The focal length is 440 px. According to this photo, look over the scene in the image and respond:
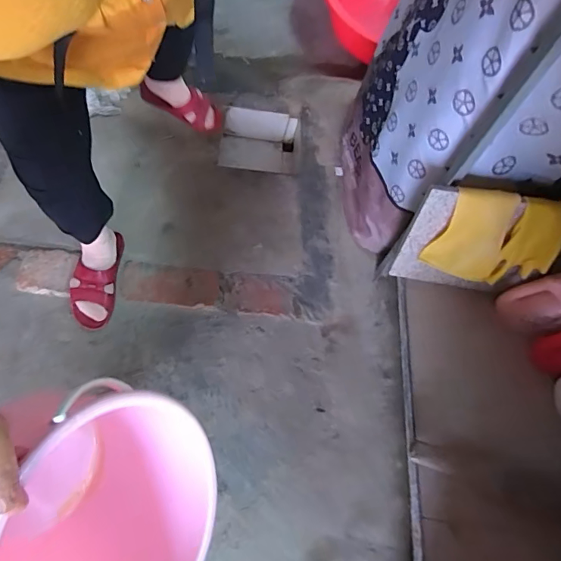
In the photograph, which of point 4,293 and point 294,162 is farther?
point 294,162

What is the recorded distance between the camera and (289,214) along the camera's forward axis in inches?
48.46

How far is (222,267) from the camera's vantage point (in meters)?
1.122

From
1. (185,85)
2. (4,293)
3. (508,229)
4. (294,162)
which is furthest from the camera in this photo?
(294,162)

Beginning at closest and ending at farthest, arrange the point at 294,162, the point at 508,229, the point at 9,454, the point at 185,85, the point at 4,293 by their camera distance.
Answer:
the point at 9,454
the point at 508,229
the point at 4,293
the point at 185,85
the point at 294,162

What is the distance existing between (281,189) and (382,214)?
1.069ft

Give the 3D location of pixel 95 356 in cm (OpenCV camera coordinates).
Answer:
(-42.5, 16.9, 99.0)

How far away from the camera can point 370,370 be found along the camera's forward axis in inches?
41.81

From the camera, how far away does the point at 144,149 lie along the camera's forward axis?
1.246m

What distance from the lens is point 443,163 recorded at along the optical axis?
2.855 feet

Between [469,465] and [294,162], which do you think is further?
[294,162]

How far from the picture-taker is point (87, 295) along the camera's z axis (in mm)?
989

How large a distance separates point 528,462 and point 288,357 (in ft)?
1.507

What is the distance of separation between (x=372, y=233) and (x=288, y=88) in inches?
27.67

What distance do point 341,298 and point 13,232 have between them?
86.9cm

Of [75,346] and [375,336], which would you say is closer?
[75,346]

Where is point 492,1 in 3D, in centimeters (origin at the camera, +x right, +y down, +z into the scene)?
(31.4, -42.1, 66.0)

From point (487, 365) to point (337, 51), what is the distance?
1.264m

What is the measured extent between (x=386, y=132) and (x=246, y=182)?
17.28 inches

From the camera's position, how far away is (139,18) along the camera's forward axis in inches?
15.03

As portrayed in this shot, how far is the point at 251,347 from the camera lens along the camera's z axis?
3.412ft

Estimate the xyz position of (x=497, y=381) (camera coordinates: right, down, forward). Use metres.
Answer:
(0.406, 0.184, 0.955)

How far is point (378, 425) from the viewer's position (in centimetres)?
99.6
